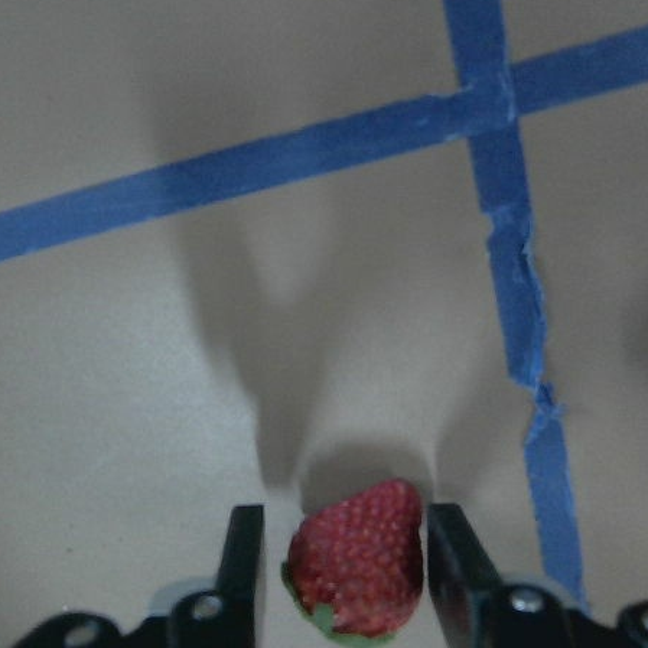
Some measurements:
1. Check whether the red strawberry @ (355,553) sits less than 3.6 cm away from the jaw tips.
yes
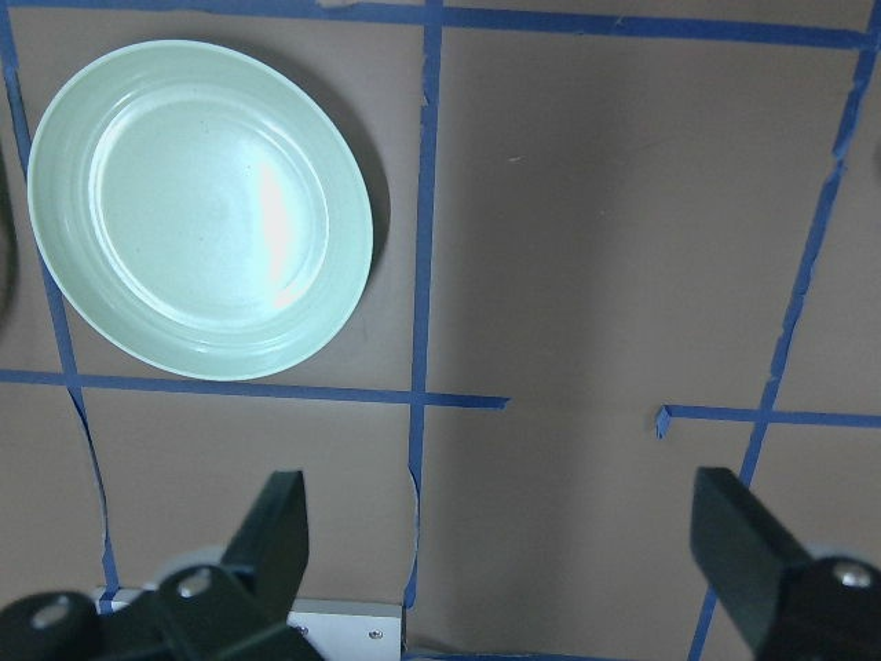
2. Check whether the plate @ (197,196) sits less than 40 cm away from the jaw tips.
yes
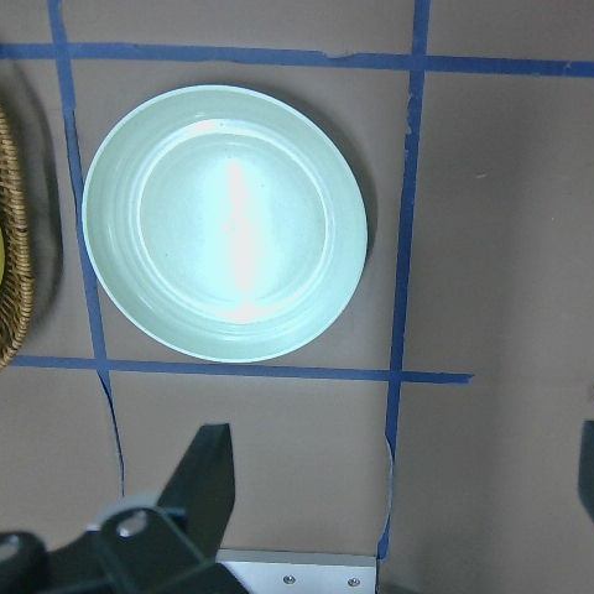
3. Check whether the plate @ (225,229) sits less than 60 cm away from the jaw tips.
yes
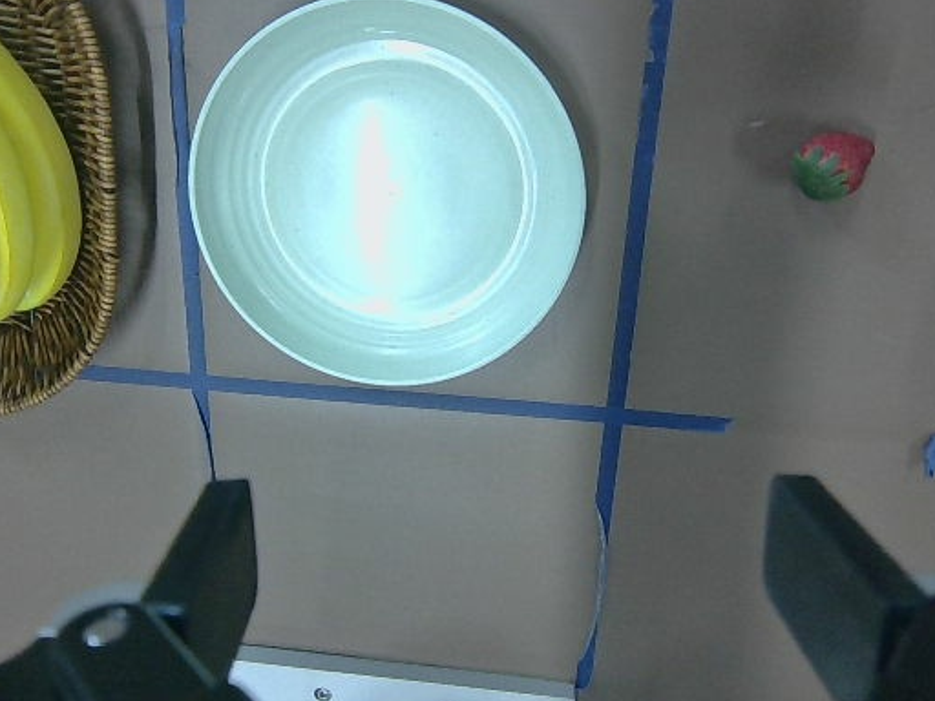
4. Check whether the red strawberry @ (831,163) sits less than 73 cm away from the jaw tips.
yes
